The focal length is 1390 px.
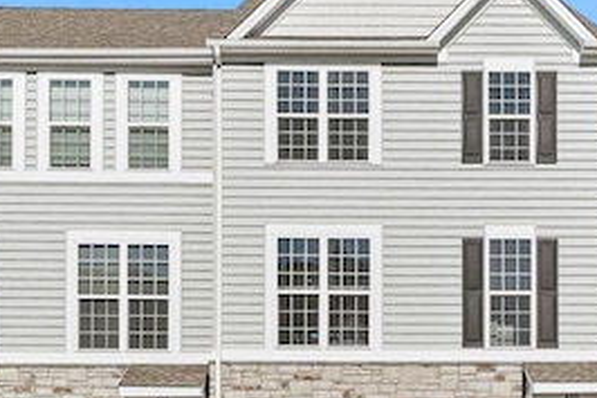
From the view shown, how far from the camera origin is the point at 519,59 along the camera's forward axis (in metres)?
25.0

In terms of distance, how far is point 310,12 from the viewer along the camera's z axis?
25527 mm

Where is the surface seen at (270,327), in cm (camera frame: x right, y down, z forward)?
(-50, 227, 2475)

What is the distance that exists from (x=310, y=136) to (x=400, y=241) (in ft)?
8.22

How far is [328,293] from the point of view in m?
24.8

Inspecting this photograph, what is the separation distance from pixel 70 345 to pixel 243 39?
20.6ft

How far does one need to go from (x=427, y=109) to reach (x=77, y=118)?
6.39 m

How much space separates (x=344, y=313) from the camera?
24.8 m

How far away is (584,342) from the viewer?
24.3 metres

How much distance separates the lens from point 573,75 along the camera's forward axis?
24883mm

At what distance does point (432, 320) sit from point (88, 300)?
6.23 m

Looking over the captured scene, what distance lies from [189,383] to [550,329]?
6.40 meters

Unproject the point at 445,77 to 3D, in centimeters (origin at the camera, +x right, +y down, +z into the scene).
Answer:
(264, -217, 2509)

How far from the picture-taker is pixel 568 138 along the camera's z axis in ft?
81.5

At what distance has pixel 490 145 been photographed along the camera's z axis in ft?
82.0

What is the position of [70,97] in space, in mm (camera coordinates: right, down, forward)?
(-4135, -1825, 25940)

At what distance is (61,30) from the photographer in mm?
27602

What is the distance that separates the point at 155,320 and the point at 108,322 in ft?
2.80
